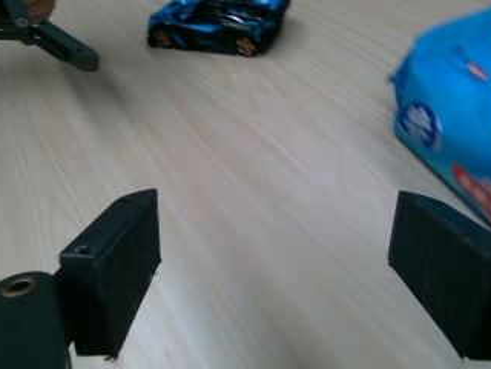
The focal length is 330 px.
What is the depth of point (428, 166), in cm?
21.8
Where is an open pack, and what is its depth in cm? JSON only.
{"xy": [484, 116], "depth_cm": 16.7}
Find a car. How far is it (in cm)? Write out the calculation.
Position in the image: (220, 23)
Opposite edges: (148, 28), (280, 28)
Size in pixels = 280 - 148 = 132 px
Real size ~ 13.1 cm
Depth = focal length * real size / size in pixels = 330 * 13.1 / 132 = 32.8 cm
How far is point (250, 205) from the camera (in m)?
0.22
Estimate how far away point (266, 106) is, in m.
0.27
